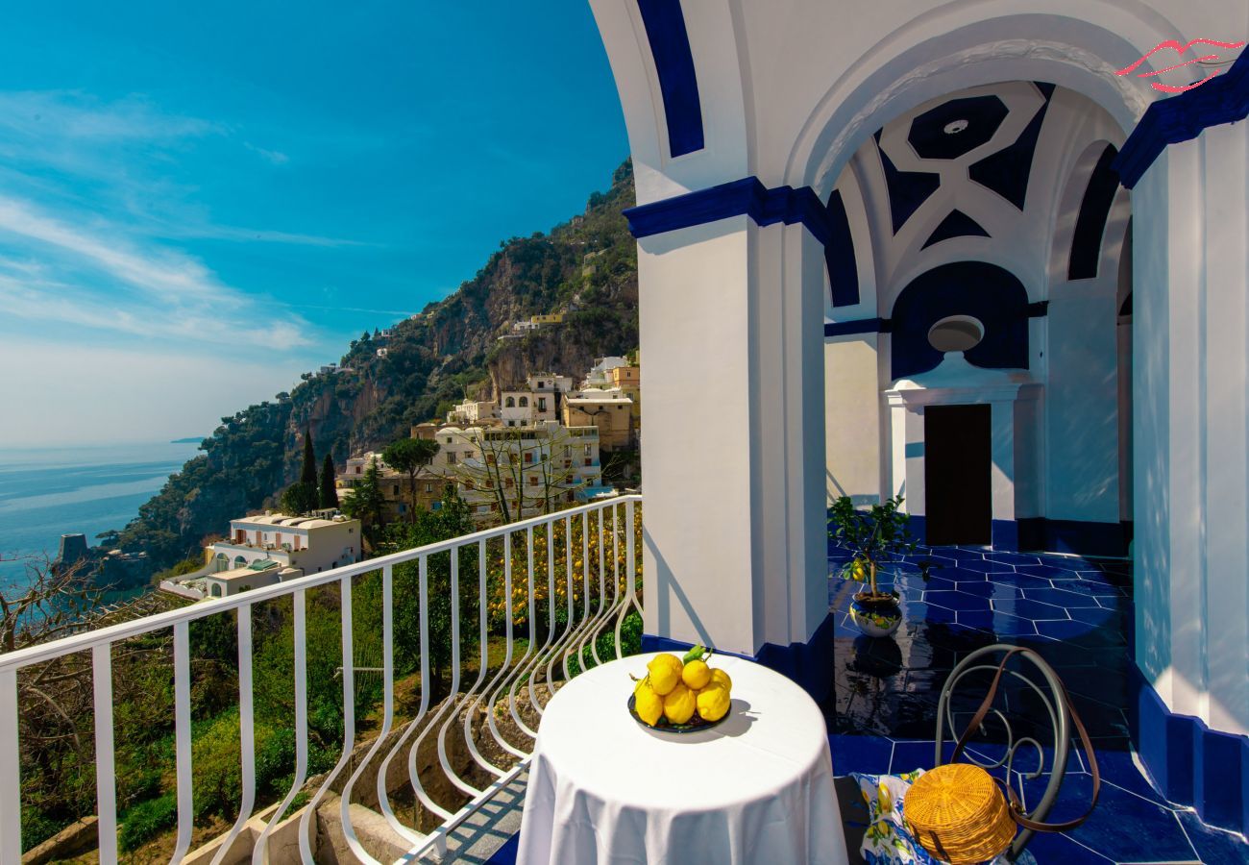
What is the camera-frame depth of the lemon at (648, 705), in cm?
137.9
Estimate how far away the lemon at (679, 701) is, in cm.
137.4
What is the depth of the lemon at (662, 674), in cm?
140.4
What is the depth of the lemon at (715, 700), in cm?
138.2
